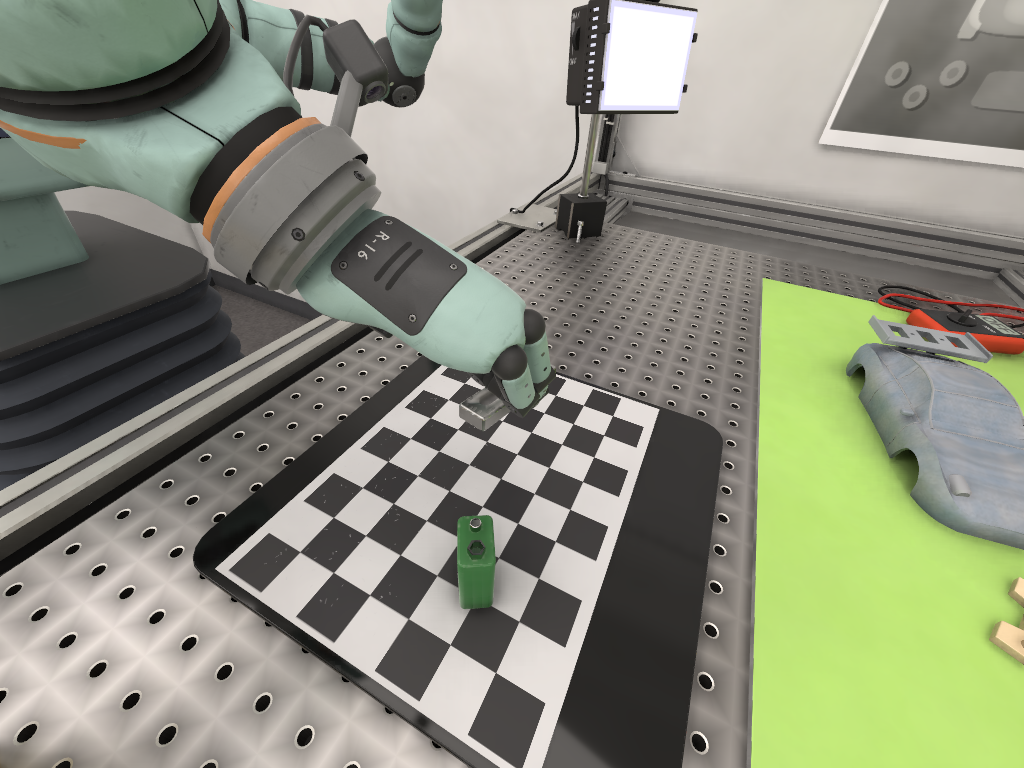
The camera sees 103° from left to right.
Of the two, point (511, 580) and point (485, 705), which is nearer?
point (485, 705)

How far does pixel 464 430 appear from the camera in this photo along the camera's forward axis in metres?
0.312

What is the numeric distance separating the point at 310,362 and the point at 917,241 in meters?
1.175

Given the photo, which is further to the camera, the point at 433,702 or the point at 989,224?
the point at 989,224

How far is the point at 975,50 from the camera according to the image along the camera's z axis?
738 millimetres

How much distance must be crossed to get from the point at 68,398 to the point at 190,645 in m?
0.416

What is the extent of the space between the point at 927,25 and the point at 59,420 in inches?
56.99

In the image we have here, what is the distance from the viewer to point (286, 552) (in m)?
0.231

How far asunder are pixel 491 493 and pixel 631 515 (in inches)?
3.57

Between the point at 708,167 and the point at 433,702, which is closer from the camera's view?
the point at 433,702

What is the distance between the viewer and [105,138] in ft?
0.387

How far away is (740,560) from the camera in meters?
0.248

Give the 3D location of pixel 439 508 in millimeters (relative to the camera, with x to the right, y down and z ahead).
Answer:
(-45, 78, 258)

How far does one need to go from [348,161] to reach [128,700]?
24.9 cm

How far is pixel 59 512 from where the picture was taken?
256mm

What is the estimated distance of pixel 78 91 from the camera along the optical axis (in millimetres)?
111

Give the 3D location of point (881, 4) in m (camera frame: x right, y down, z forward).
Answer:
(0.680, -0.698, 0.757)

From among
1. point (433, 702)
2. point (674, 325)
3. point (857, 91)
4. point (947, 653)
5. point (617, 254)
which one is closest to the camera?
point (433, 702)

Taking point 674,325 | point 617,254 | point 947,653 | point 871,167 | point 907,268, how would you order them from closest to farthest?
point 947,653 < point 674,325 < point 617,254 < point 871,167 < point 907,268

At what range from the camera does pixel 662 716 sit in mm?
183

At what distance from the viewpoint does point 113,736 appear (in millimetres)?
171

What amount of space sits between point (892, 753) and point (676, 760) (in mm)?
96

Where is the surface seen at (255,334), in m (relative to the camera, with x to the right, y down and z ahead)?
(-1.237, -0.239, 1.985)
